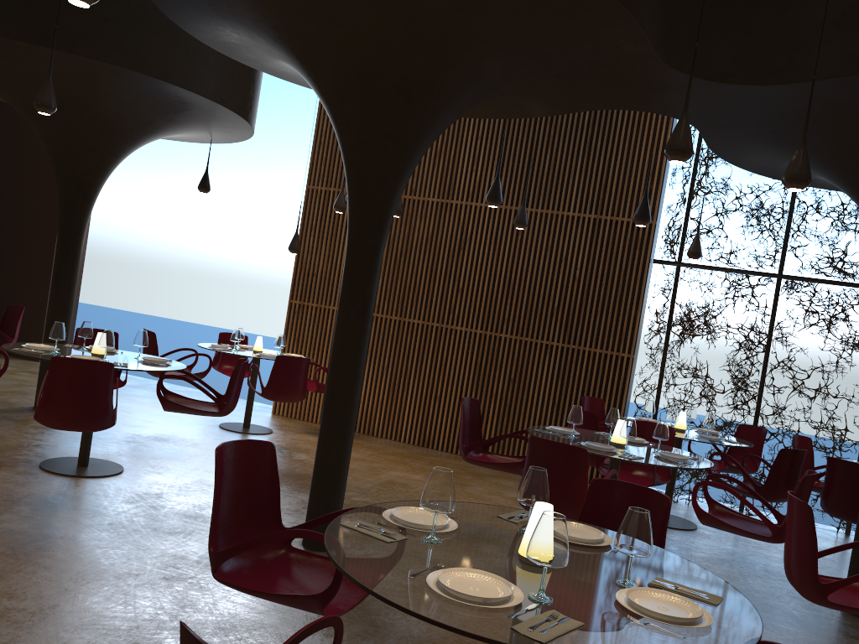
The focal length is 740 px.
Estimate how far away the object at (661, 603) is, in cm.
260.8
